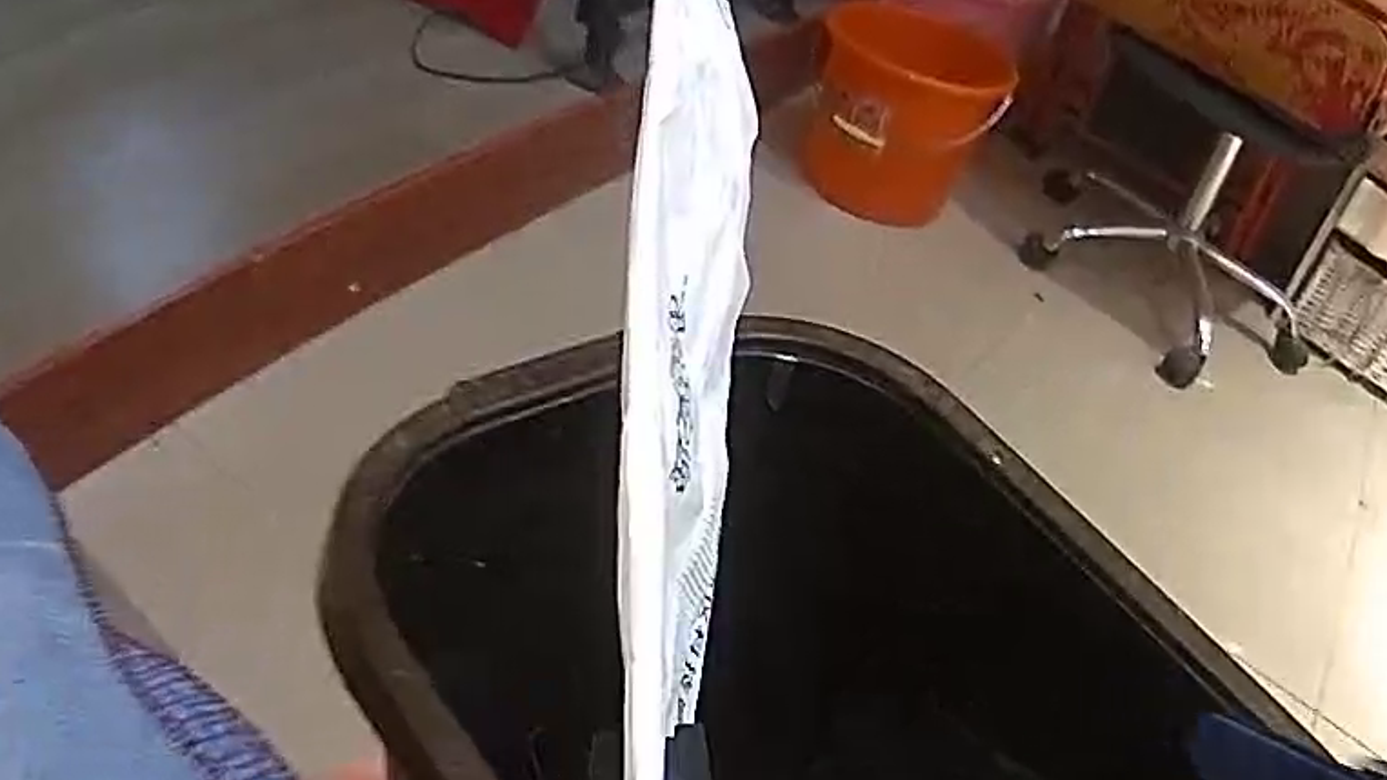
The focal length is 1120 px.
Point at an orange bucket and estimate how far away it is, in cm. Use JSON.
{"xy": [913, 91], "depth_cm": 142.4}
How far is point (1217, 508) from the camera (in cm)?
128.8
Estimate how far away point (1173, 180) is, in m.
1.692
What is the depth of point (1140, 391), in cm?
143.2
